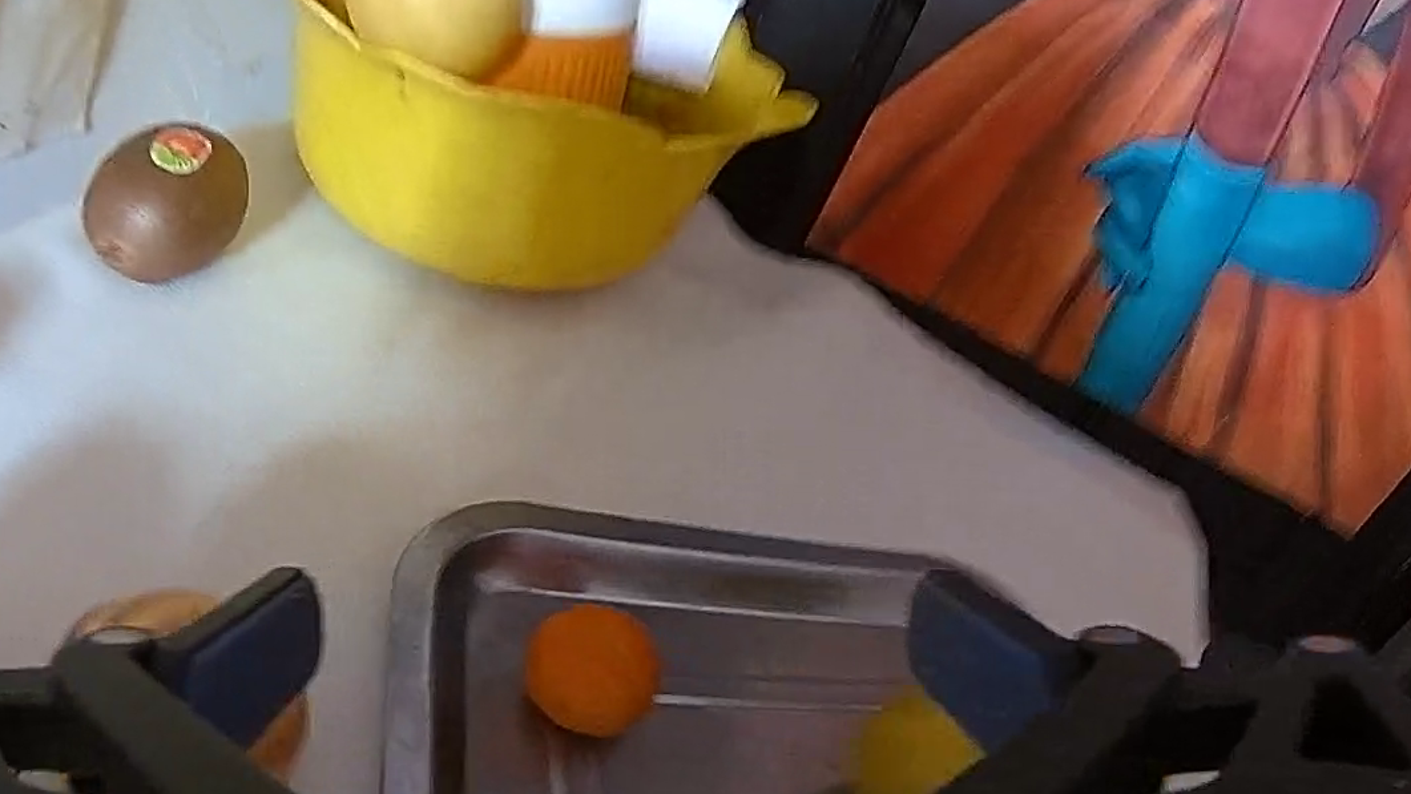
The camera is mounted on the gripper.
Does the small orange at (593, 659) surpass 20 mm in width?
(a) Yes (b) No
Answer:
a
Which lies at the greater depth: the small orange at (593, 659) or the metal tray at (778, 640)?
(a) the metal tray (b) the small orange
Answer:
a
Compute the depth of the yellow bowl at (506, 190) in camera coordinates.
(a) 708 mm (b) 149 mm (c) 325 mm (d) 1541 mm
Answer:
c
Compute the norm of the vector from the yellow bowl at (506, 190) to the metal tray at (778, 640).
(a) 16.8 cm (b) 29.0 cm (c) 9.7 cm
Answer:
a
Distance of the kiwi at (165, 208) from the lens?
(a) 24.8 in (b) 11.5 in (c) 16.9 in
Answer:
b
